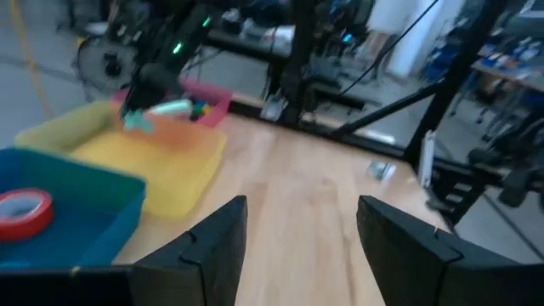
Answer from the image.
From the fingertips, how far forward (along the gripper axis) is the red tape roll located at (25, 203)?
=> 20.0 centimeters or so.
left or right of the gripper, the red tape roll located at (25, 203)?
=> The red tape roll located at (25, 203)? left.
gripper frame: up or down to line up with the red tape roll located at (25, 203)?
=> Shift down.
